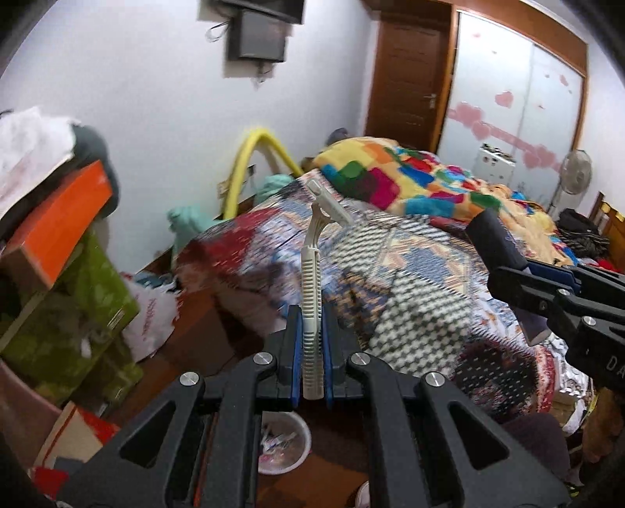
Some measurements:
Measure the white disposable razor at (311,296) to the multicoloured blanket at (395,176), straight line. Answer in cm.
approx. 87.1 centimeters
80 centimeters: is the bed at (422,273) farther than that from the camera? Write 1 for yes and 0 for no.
0
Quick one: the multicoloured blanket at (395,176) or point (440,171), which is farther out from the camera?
point (440,171)
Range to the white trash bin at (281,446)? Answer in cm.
approx. 52.3 centimeters
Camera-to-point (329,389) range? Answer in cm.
approx. 7.0 centimeters
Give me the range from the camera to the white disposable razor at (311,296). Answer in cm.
approx. 11.3 centimeters
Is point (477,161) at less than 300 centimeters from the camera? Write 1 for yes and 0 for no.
1
